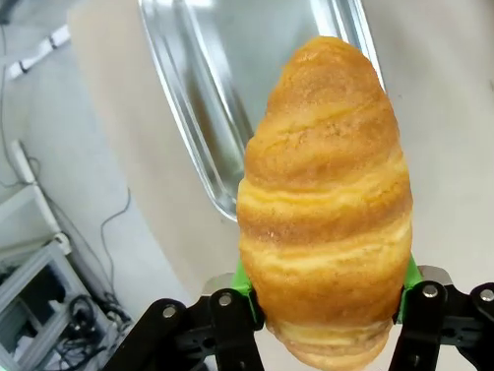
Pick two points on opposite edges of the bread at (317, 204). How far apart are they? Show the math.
Actual span ≈ 5.4 cm
Edges: (236, 204), (411, 204)
Span in pixels = 411 − 236 = 175 px
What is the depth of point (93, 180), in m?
1.33
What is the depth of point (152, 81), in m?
0.27
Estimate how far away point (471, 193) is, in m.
0.28
